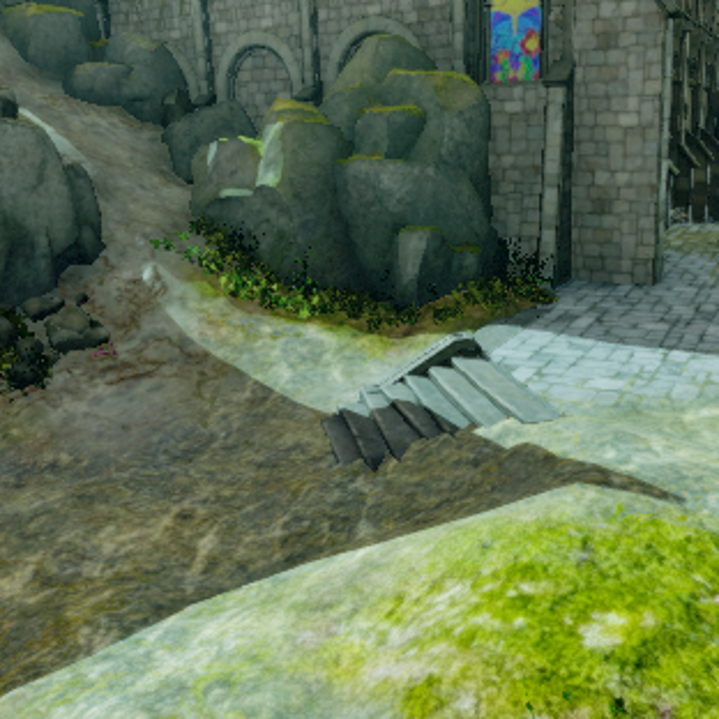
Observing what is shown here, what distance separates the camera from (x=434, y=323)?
1877 centimetres

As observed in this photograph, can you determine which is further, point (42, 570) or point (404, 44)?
point (404, 44)

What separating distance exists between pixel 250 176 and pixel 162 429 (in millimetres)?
9041

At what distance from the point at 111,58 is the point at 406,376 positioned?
1985 centimetres

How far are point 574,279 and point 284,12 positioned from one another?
13604mm

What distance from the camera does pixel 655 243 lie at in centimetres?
2042

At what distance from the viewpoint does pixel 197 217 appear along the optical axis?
73.0ft

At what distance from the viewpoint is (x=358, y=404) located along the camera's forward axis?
1519 cm

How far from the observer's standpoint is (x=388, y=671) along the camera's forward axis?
5989 millimetres

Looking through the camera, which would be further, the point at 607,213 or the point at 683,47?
the point at 683,47

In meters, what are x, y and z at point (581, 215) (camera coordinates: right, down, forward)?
(6.73, -4.38, 21.48)

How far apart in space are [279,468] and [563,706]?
29.0 ft

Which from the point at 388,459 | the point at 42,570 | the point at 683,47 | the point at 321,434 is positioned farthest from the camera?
the point at 683,47

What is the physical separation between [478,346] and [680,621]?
9.90 m

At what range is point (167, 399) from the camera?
16.6 m

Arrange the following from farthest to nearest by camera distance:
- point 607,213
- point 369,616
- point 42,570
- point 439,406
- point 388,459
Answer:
point 607,213
point 439,406
point 388,459
point 42,570
point 369,616

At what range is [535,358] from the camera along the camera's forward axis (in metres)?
15.0

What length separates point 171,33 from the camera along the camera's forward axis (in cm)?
2787

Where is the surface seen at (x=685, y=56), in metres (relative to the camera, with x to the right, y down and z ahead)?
(16.08, -14.95, 34.12)

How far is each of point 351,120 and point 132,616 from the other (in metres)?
16.1

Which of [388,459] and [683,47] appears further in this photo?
[683,47]

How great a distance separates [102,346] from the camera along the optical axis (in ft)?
58.8

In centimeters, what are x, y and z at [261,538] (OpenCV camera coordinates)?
(-136, 250, 1093)
